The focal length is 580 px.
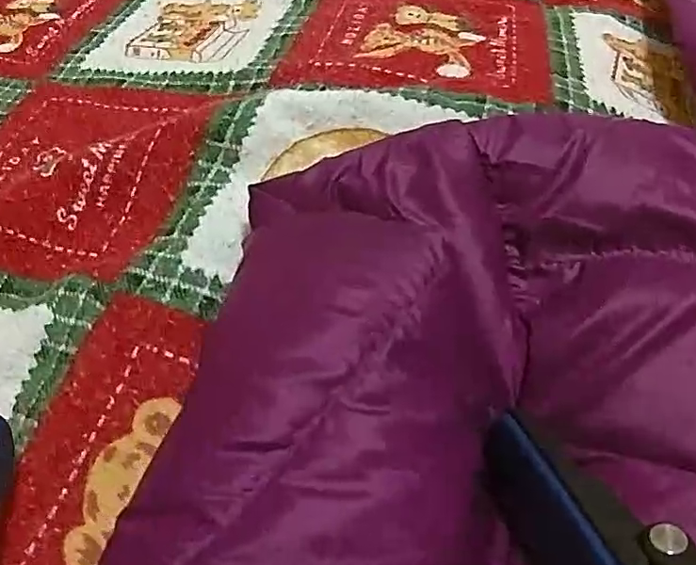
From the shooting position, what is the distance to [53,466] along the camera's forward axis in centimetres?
11.0

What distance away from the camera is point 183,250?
0.143 m

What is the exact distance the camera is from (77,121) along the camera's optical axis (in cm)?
18.1

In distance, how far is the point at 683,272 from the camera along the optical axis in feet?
0.361

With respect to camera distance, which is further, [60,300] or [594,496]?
[60,300]

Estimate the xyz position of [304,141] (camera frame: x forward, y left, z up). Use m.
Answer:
(0.165, 0.012, 0.041)

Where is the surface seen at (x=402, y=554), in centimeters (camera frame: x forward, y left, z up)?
(8.4, -1.0, -4.3)

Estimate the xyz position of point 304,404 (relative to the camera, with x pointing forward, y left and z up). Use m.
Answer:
(0.094, 0.007, -0.020)

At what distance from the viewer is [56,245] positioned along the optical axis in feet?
0.473

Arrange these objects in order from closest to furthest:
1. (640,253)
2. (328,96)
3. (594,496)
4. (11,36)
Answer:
(594,496)
(640,253)
(328,96)
(11,36)

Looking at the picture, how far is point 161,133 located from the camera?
0.162 metres

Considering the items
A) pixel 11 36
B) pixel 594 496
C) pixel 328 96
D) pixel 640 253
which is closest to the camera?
pixel 594 496

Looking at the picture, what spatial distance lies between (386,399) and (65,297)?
8.8 cm

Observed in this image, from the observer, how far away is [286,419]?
0.092 meters

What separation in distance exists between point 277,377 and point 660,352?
72 millimetres

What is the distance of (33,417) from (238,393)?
58 millimetres

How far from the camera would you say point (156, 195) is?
0.504 ft

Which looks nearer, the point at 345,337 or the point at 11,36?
the point at 345,337

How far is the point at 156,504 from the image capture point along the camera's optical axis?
0.278 ft

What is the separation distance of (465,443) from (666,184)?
0.259ft

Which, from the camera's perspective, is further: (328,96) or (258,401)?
(328,96)
